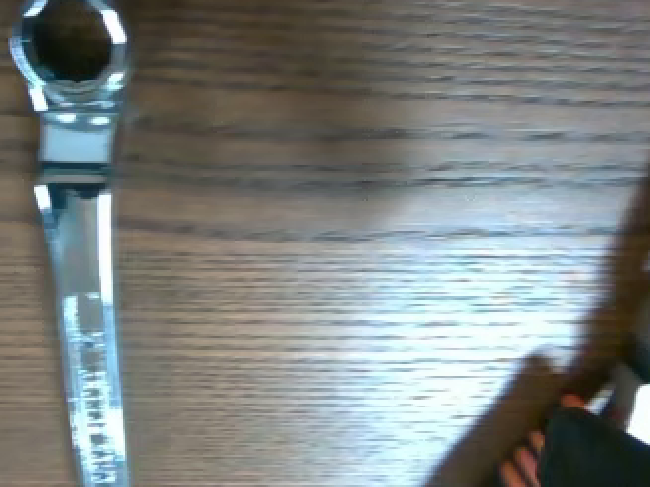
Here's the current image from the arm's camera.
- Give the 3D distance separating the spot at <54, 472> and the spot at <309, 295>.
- About 0.072 metres
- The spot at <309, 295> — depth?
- About 0.132 metres
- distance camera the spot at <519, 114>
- About 0.122 metres
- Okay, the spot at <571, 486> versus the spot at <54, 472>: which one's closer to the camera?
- The spot at <571, 486>
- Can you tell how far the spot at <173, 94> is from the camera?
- About 0.110 metres
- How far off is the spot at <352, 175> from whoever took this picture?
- About 0.122 metres
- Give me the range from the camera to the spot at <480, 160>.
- About 0.125 metres
